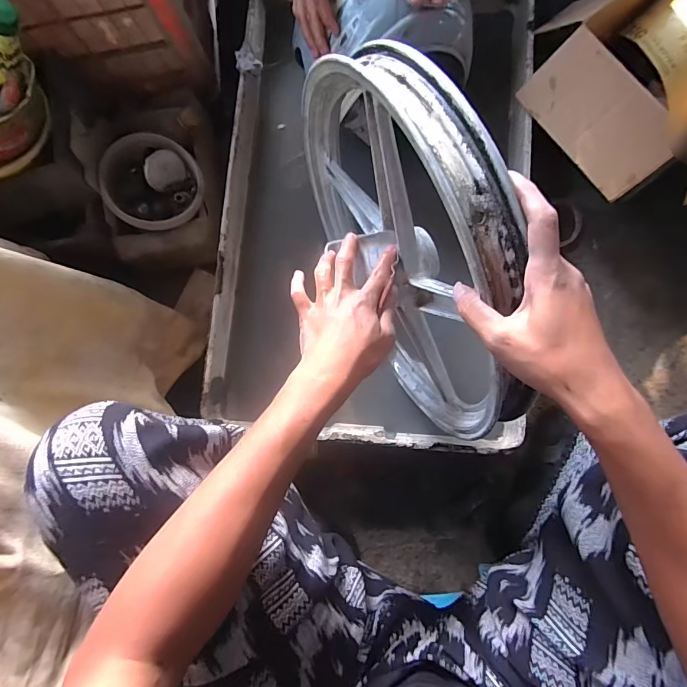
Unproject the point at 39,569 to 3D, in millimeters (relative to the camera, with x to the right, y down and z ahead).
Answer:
(-282, 211, 397)

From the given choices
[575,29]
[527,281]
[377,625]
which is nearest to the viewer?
[527,281]

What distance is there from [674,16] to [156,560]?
36.60 inches

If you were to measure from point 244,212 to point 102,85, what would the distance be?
1.053ft

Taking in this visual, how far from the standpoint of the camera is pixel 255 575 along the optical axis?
1.224 feet

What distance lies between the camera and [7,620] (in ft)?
1.233

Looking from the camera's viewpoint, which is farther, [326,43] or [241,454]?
[326,43]

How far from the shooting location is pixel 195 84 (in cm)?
78.0

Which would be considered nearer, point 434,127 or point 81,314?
point 434,127

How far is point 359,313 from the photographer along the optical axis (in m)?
0.386

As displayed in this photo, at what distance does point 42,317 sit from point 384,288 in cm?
43.0

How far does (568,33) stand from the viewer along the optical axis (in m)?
0.580

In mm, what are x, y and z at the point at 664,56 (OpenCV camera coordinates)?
(466, -417, 553)

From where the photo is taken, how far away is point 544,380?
0.257 meters

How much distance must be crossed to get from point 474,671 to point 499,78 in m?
0.923

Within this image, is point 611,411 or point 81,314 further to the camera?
point 81,314

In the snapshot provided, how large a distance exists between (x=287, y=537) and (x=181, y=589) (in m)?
0.147

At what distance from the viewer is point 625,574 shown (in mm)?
310

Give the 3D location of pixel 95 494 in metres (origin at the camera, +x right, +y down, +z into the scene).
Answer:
(-0.187, 0.114, 0.319)

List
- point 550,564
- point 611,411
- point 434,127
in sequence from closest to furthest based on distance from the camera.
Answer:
point 611,411 → point 434,127 → point 550,564

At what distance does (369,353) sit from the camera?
1.224 feet

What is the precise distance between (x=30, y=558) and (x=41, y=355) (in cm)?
24.5

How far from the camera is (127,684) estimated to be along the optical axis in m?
0.251
